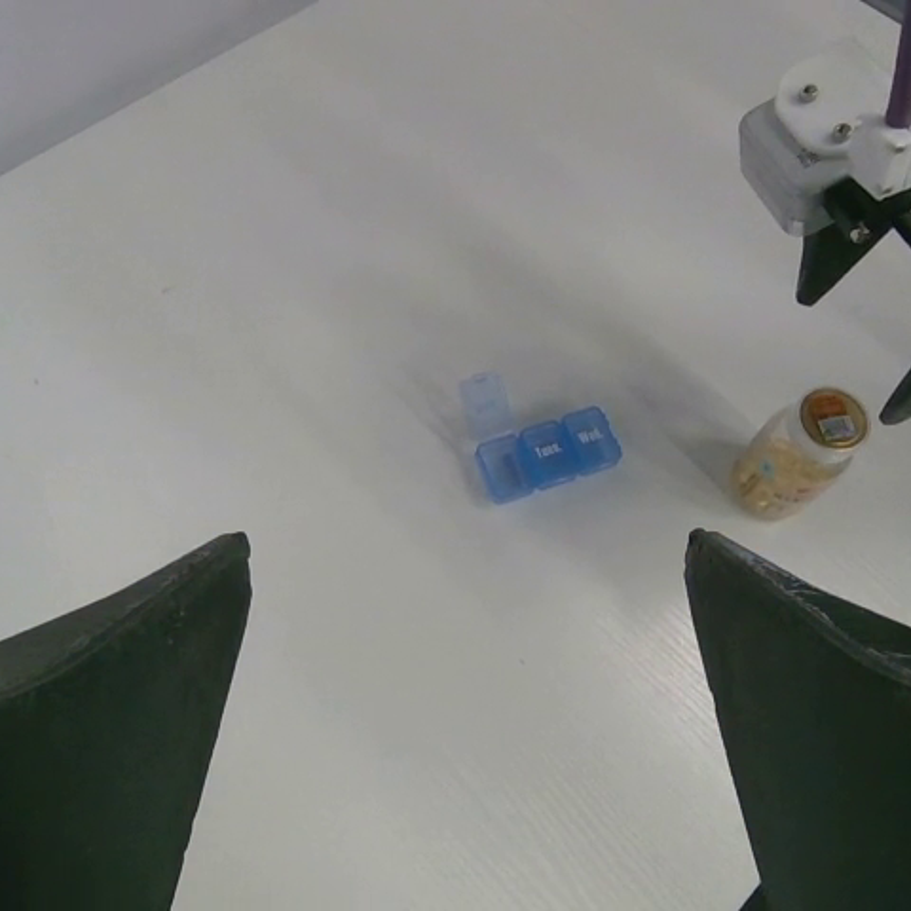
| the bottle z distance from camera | 39.4cm |
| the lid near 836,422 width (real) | 3.7cm |
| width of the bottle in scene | 4.7cm |
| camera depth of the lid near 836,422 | 39.2cm |
